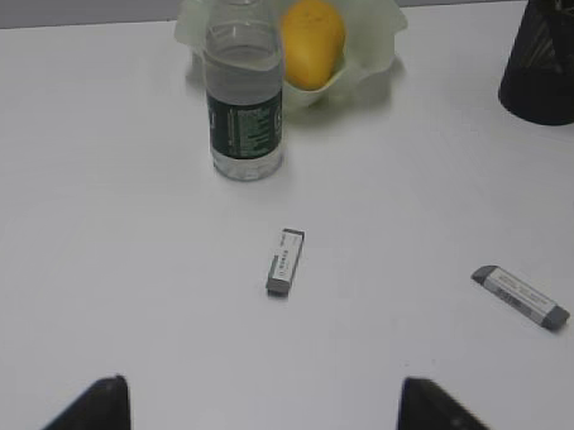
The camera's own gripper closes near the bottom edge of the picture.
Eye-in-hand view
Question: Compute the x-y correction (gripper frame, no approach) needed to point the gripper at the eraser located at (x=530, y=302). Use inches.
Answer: 7.2 inches right, 4.1 inches down

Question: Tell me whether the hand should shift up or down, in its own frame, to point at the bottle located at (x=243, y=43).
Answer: up

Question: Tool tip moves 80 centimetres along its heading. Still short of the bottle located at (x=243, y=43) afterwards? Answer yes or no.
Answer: no

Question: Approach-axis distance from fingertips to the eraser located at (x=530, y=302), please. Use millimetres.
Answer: 277 millimetres

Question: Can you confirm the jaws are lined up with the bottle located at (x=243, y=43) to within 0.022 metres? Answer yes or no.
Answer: no

